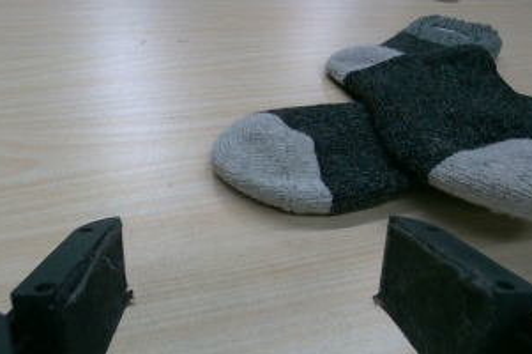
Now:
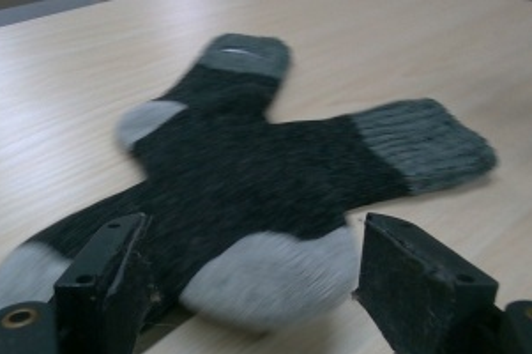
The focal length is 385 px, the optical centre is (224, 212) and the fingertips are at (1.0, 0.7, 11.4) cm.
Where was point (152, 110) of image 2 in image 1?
[372, 50]
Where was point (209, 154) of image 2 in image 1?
[438, 89]
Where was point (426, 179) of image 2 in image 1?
out of view
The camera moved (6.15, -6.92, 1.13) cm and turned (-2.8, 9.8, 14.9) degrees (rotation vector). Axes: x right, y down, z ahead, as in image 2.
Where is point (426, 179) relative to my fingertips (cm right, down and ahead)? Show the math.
Same point in image 1: out of view, so can't triangulate
Depth by eye ≈ 24.4 cm
Right of the camera = (x - centre x) × depth / focal length = (426 - 224) × 24.4 / 385 = 12.8 cm
Down from the camera = (y - centre y) × depth / focal length = (179 - 212) × 24.4 / 385 = -2.1 cm
From the fingertips = (right, down, depth) - fingertips = (12.8, -2.1, 24.4) - (1.0, 0.7, 11.4) = (11.8, -2.8, 13.0) cm
Between the fingers? no
